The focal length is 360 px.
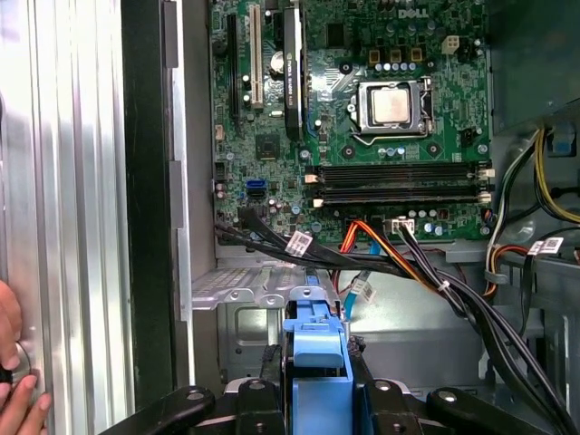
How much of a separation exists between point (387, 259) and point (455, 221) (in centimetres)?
8.9

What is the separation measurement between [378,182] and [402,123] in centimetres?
5.6

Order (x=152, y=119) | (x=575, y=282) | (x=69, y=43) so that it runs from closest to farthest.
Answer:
(x=152, y=119)
(x=575, y=282)
(x=69, y=43)

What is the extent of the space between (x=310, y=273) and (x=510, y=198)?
0.20m

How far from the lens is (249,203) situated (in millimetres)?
316

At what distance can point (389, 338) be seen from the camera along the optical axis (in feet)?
1.10

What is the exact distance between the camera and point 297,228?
316 mm

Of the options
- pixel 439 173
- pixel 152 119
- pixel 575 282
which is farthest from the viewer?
pixel 439 173

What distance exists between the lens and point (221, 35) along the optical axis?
317mm

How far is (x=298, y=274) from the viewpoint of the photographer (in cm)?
25.3

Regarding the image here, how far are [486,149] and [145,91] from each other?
28.1cm

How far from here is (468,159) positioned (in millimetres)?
314

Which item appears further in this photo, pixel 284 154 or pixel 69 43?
pixel 69 43

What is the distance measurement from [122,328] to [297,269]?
7.44 inches

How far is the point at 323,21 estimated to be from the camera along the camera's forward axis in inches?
12.45

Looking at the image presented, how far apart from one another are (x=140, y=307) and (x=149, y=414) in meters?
0.08

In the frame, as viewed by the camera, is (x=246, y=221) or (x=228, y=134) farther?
(x=228, y=134)

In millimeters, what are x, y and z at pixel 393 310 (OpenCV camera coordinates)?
(97, 83, 335)

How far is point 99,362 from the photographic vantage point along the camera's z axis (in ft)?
1.13

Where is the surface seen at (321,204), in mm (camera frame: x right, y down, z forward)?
(26, -14, 298)

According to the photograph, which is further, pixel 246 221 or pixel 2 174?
pixel 2 174

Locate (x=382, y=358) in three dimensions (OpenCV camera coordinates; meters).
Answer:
(0.087, 0.128, 0.335)

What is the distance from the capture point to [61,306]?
0.34m
